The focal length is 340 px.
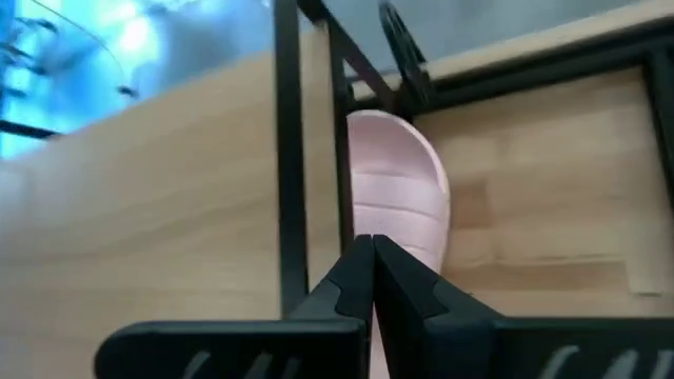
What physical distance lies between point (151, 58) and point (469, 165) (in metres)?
1.716

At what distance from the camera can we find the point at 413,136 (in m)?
0.261

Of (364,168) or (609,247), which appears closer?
(609,247)

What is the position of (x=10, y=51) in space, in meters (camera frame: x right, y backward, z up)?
(-2.077, -2.143, 0.874)

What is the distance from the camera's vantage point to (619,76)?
0.746ft

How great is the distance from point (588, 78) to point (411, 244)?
169 mm

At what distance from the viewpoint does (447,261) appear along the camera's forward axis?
0.869 feet

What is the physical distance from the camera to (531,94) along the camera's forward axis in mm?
253

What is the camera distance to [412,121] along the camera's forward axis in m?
0.292

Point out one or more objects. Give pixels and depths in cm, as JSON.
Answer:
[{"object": "pink slide", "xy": [397, 190], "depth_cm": 27.1}]

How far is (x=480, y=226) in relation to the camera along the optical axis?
0.841 ft

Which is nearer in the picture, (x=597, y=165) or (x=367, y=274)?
(x=367, y=274)

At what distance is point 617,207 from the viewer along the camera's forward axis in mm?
219

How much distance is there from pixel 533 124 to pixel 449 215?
90 mm

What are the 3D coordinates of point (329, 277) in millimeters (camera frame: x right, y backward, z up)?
(-3, -75, -19)

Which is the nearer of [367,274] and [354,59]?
[367,274]

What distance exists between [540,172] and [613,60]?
8.0 cm

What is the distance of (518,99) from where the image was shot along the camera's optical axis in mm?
257
